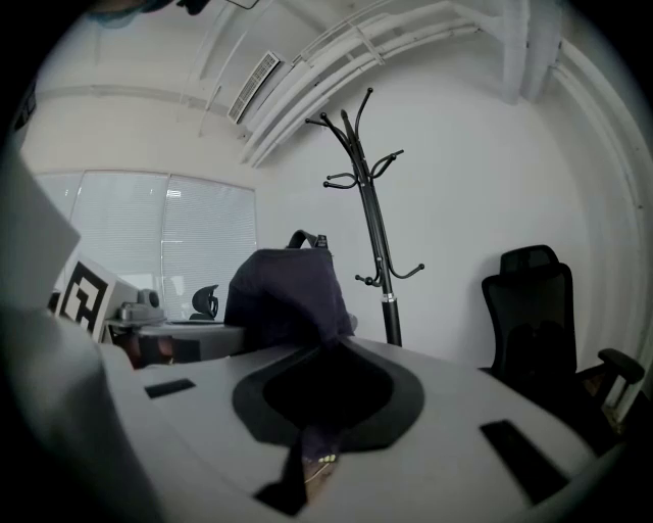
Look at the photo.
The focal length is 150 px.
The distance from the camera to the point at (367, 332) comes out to 1.19m.
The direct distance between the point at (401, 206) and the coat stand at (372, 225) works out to 0.69m.
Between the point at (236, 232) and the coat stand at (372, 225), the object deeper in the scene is the point at (236, 232).
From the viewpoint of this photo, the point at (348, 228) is 1.28m away.
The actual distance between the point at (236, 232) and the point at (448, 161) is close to 2.13m.
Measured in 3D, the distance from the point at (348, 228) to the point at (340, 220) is 0.12m.
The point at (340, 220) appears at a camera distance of 1.33m.
